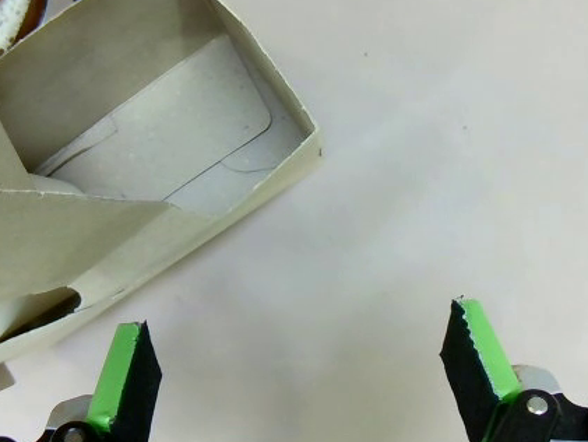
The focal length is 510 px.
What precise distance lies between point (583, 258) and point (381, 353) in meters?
0.111

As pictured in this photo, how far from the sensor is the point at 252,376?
0.787 feet

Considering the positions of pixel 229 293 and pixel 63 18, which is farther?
pixel 229 293

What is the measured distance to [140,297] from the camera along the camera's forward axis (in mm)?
246

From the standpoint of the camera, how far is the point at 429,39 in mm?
234

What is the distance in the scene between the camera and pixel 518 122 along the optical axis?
229 mm

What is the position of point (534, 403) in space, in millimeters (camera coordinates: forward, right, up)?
(91, 49, -37)

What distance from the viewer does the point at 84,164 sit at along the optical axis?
249 millimetres

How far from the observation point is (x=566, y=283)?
226 mm

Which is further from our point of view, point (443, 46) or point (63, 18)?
point (443, 46)

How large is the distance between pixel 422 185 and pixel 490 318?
0.237ft

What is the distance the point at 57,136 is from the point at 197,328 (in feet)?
0.390

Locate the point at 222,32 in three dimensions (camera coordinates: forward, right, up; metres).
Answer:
(0.242, -0.035, 0.094)

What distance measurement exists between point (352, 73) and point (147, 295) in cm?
14.9

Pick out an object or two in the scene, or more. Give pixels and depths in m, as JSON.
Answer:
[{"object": "small brown cardboard drink carrier", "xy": [152, 143], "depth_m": 0.246}]

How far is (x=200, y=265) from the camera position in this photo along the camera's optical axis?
0.798 ft

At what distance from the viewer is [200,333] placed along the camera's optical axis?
243mm
